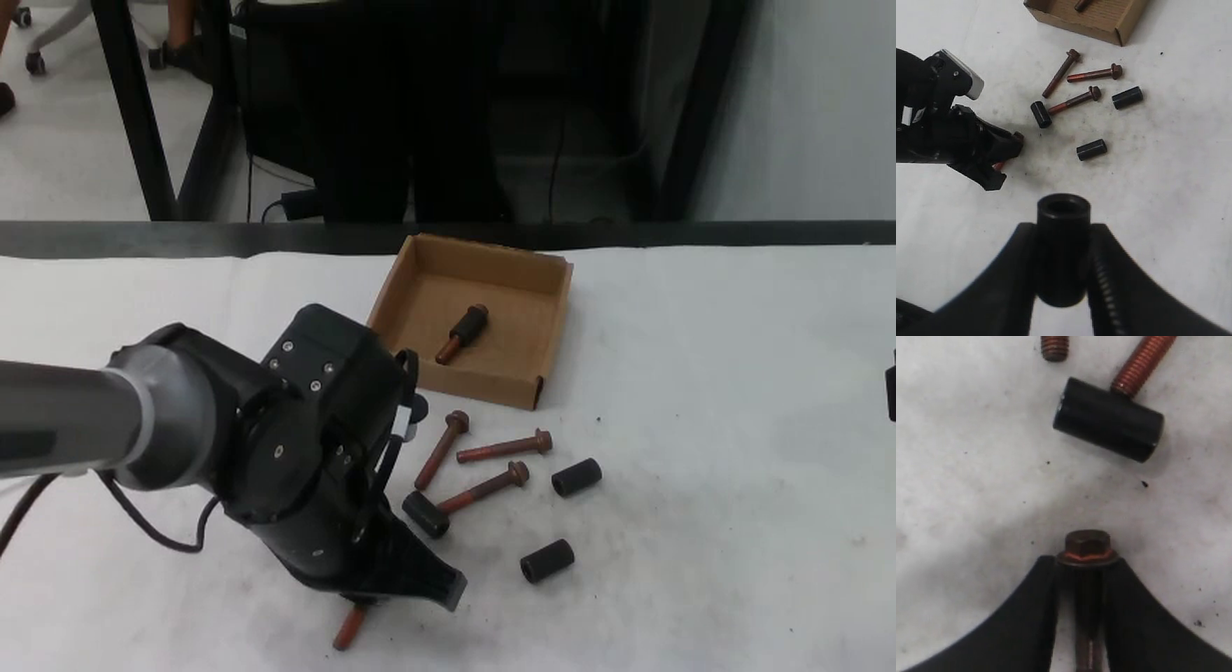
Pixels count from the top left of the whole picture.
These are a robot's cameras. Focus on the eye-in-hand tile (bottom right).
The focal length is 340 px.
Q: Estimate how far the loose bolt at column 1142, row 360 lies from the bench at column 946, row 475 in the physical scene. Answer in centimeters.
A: 7.5 centimeters
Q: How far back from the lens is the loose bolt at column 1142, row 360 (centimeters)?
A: 10.9 centimeters
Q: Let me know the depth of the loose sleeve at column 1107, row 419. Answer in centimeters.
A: 10.4 centimeters
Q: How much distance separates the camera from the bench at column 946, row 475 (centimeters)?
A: 11.7 centimeters
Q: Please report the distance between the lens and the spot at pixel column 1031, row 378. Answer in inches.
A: 4.6 inches
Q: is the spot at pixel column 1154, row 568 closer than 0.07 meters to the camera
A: no
